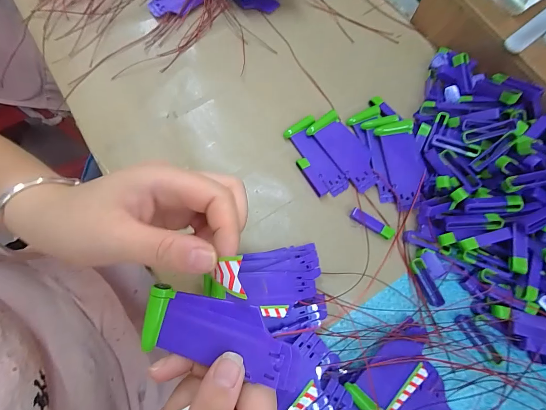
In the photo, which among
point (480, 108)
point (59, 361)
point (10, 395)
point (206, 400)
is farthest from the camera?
point (480, 108)

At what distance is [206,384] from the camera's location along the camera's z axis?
5.65 inches

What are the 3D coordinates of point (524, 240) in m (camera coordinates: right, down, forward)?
(0.224, 0.032, 0.260)

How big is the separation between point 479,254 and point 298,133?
0.211 m

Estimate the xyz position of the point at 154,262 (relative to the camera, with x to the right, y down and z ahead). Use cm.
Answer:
(-6.0, 2.9, 14.8)

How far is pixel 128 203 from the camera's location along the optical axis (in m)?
0.156

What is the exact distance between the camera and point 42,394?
0.667 ft

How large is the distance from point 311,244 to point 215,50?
0.262 metres

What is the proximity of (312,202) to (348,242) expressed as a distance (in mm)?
54

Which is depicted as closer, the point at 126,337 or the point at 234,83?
the point at 126,337

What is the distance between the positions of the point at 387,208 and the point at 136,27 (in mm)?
369

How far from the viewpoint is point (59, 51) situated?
343mm

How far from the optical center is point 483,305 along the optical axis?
26.8 centimetres

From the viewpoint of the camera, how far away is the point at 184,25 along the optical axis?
359 mm

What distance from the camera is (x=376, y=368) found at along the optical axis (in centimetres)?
24.5

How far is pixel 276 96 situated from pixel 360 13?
0.161 m

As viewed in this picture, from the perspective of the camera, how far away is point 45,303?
279 millimetres

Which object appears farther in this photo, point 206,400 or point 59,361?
point 59,361

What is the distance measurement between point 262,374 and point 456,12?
40.3 cm

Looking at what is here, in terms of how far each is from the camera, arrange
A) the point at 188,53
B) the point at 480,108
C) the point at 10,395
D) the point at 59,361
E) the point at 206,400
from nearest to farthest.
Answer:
the point at 206,400 < the point at 10,395 < the point at 59,361 < the point at 480,108 < the point at 188,53

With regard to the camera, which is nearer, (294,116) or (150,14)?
(294,116)

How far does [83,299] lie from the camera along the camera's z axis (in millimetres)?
318

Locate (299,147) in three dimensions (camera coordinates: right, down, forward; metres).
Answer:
(0.028, -0.063, 0.315)
